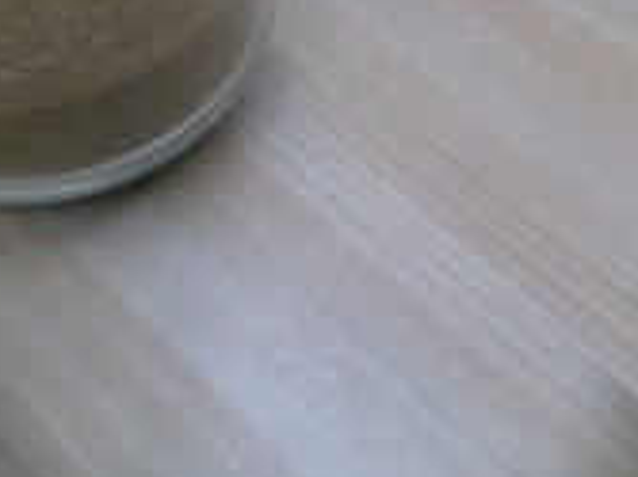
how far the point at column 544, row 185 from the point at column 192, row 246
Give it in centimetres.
Just about 6.9 cm.
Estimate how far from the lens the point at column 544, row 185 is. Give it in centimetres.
About 16.8 cm.
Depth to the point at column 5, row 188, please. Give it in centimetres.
It's about 14.0 cm away.
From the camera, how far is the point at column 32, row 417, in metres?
The point at column 32, row 417 sits about 0.131 m away.
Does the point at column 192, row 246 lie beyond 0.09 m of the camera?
yep
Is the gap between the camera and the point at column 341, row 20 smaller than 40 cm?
yep
